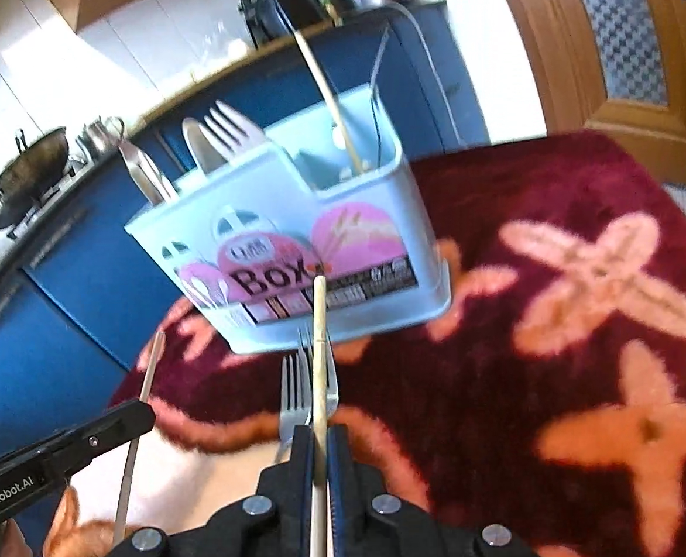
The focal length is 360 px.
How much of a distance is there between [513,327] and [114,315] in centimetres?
71.9

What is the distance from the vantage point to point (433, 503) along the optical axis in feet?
0.434

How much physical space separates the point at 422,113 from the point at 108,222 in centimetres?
103.1

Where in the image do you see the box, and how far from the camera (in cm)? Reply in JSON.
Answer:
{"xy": [362, 219], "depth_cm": 19.5}

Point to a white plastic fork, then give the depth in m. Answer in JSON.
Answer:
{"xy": [227, 125], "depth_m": 0.167}

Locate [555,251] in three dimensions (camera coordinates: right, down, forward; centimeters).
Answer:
(15.2, -2.6, 22.7)

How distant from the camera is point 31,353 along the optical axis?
50.7 centimetres

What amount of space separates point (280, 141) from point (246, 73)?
25.80 inches

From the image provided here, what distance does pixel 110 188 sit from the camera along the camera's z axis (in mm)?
585

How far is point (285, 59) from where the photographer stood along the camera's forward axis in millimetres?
780

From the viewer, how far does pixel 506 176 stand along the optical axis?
0.329 metres

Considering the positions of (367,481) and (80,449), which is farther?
(80,449)

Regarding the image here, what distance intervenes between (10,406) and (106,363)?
258 mm

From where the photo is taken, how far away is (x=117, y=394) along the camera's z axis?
323 mm

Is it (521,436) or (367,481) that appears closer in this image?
(367,481)

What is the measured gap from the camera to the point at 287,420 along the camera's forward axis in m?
0.204

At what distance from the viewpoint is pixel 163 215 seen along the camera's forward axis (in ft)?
0.684

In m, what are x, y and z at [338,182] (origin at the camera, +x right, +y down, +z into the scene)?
(-0.003, -0.066, 0.241)

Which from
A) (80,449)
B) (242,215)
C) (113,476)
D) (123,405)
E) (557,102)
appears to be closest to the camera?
(80,449)
